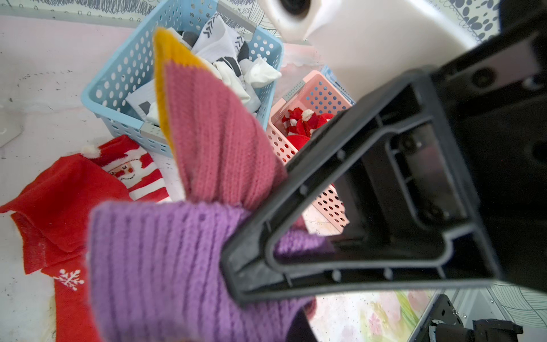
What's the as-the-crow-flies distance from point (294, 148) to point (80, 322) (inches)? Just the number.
12
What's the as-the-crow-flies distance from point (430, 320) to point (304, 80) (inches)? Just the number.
21
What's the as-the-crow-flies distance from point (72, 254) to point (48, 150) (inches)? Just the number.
5
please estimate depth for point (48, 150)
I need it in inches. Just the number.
9
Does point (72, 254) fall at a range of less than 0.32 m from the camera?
yes
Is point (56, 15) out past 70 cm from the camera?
no
